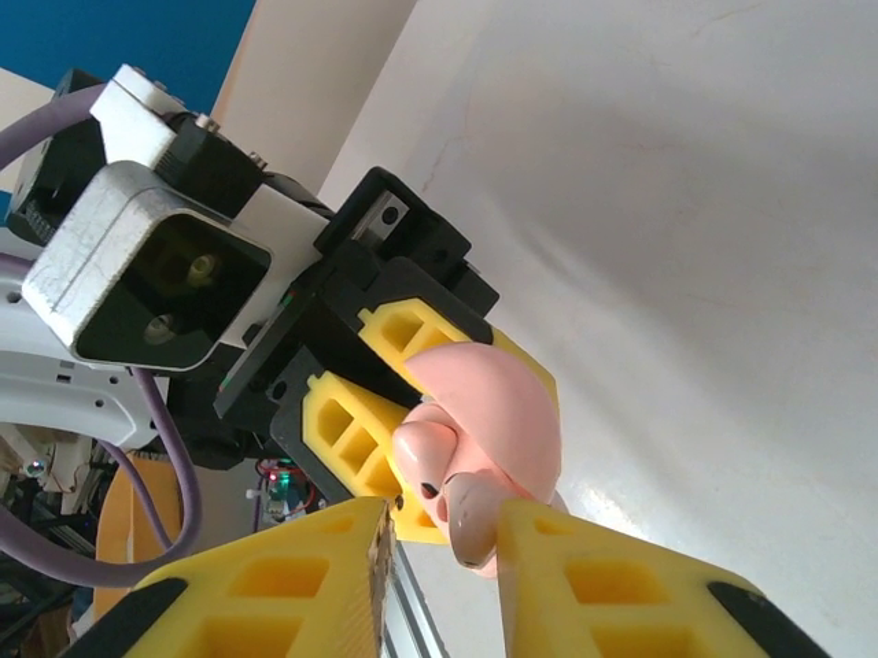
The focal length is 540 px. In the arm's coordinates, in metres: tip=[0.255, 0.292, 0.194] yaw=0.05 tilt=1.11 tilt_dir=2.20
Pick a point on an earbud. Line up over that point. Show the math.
Earbud: pixel (473, 528)
Going straight down, the gripper lands at: (473, 522)
Gap right in the picture: about 0.000 m
Gap up in the picture: about -0.001 m
Picture right, in the arm's axes = (cos(yaw), sin(yaw)) = (cos(0.05), sin(0.05)) = (0.999, 0.050)
Picture up, in the arm's axes = (-sin(yaw), cos(yaw)) = (-0.050, 0.999)
Move = gap right * picture right + gap up * picture up = 0.000 * (0.999, 0.050) + (-0.001) * (-0.050, 0.999) = (0.000, -0.001) m
New position = tip + move = (0.255, 0.292) + (0.000, -0.001) = (0.255, 0.291) m
Length of the move = sqrt(0.000^2 + (-0.001)^2) = 0.001 m
Lined up already (within 0.02 m)? 0.001 < 0.02, so yes
